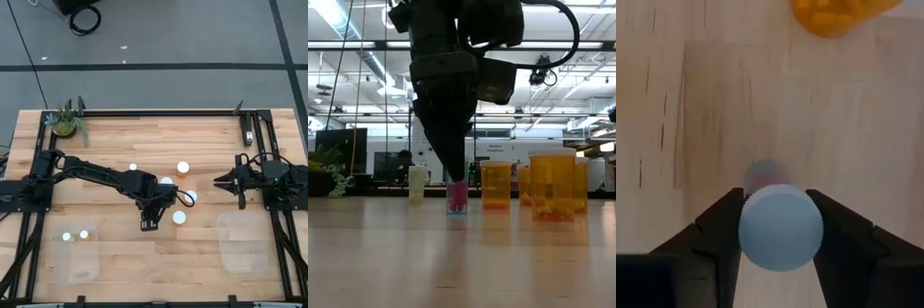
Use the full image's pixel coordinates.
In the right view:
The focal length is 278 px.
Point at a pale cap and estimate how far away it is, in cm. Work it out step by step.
Position in the image: (779, 228)
Edges: (781, 184), (781, 271)
Size in the image = 271 - 184 = 87 px
True size ≈ 2.6 cm
Distance from the camera = focal length × true size / size in the image = 278 × 2.6 / 87 = 8.3 cm
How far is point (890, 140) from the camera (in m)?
0.155
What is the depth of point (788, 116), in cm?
14.6
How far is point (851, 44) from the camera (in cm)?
14.5
